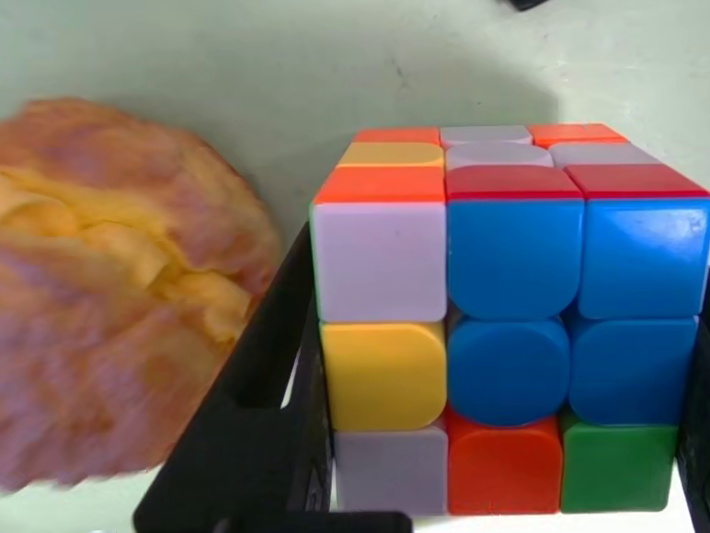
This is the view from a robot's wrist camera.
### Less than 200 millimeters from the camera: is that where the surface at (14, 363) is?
yes

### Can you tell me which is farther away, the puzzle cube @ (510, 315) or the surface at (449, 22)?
surface at (449, 22)

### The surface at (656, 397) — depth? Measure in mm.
93

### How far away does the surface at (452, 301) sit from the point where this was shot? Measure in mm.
97

